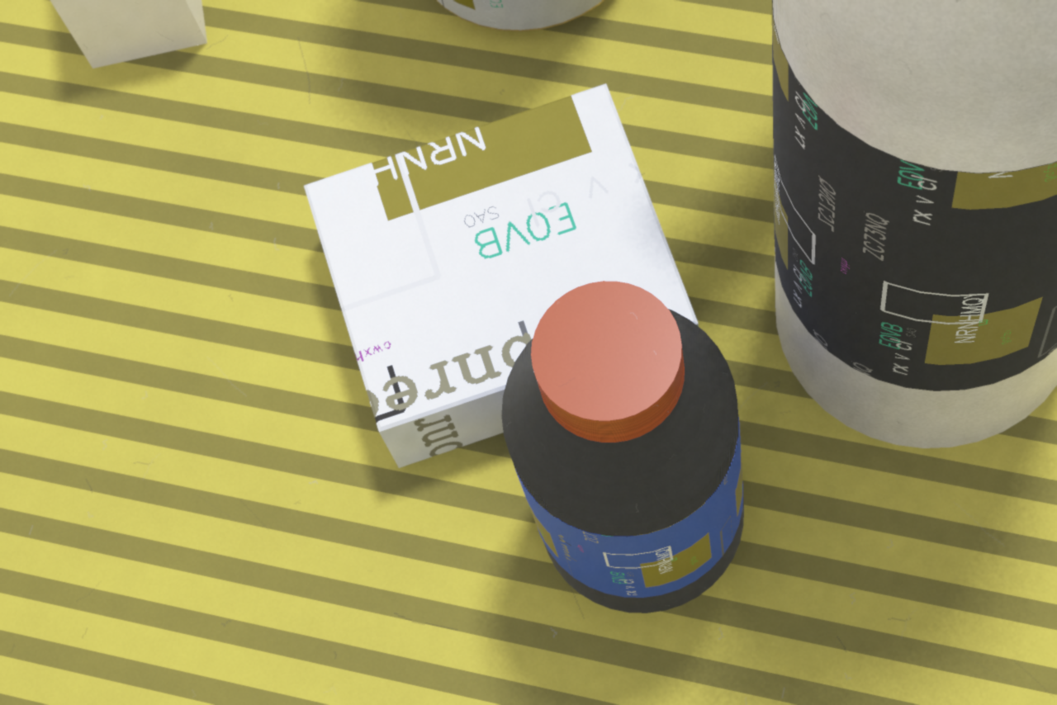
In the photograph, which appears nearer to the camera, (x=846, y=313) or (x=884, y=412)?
(x=846, y=313)

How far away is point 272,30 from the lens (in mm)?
568

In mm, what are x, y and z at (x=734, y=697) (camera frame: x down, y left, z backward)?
(82, -49, -482)

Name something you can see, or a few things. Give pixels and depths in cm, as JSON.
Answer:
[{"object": "bottle", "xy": [628, 447], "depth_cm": 41.0}]

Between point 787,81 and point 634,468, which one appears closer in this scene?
point 787,81

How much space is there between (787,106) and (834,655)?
0.15 meters

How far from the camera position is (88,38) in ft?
1.82

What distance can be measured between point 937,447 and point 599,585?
0.09 m

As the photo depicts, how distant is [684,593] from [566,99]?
5.08 inches

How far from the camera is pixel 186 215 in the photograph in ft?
1.80

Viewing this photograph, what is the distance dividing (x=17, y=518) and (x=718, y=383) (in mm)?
200

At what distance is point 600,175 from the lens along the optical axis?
506 mm

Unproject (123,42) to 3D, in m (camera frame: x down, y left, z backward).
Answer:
(-0.086, 0.112, -0.561)

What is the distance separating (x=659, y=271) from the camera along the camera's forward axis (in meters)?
0.49

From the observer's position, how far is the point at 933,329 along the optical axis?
43.0cm

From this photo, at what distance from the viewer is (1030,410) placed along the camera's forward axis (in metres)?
0.50

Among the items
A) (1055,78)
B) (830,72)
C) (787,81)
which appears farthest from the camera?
(787,81)

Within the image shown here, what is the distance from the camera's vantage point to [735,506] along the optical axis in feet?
1.53
